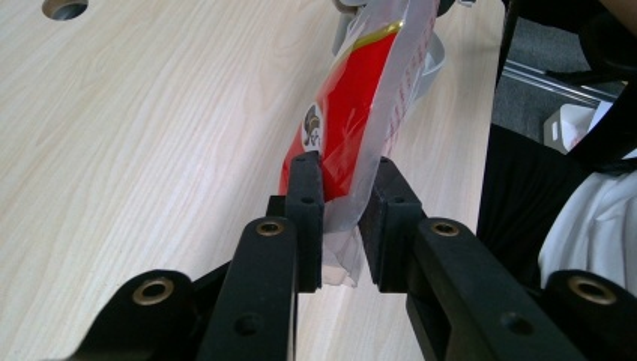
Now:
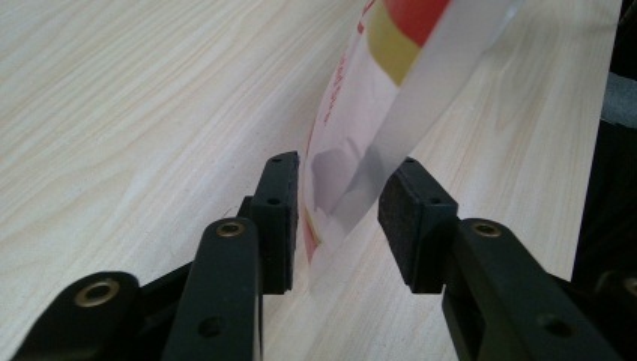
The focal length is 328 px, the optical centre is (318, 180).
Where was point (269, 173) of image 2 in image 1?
on the gripper
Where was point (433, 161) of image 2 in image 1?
hidden
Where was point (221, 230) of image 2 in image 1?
on the gripper
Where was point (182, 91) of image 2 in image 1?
[191, 226]
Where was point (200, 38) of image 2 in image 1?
[190, 175]
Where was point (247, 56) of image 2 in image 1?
[228, 182]
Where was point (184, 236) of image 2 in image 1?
hidden
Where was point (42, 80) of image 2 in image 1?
[91, 244]
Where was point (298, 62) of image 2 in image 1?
[266, 177]
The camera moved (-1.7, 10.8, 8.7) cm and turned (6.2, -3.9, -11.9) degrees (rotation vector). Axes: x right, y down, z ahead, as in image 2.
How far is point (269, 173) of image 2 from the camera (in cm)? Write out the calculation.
Same point in image 1: it moves with the camera, so can't triangulate
Estimated depth ≈ 9.7 cm
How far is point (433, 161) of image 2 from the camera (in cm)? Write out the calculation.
Same point in image 1: hidden, so can't triangulate
Estimated depth ≈ 20.7 cm
